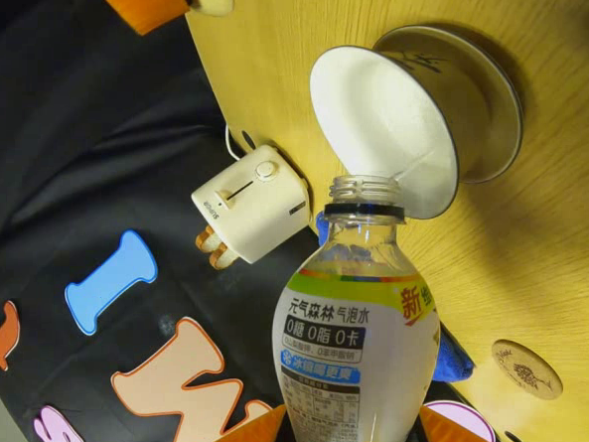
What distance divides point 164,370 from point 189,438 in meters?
0.168

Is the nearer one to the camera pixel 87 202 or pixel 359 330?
pixel 359 330

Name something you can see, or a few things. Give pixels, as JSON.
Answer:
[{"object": "tilted water bottle", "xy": [356, 355]}]

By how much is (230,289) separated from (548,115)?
0.634m

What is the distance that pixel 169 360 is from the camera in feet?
1.846

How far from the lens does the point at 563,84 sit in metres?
0.080

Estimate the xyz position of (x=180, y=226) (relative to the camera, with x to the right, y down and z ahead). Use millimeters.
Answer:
(-269, 6, 715)

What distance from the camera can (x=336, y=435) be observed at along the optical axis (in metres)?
0.077

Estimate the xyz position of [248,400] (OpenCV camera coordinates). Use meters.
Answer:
(-0.104, 0.380, 0.513)

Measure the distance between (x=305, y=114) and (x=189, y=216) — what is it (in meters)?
0.463

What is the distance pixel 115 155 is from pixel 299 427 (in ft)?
2.968

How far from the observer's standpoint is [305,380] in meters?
0.080

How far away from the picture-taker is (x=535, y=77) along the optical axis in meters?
0.091

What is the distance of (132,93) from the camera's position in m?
0.719

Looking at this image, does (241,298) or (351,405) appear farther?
(241,298)

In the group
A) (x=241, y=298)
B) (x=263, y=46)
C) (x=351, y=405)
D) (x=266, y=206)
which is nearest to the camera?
(x=351, y=405)

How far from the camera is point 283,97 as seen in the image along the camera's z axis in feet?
1.225

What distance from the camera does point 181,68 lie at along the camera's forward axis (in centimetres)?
76.8
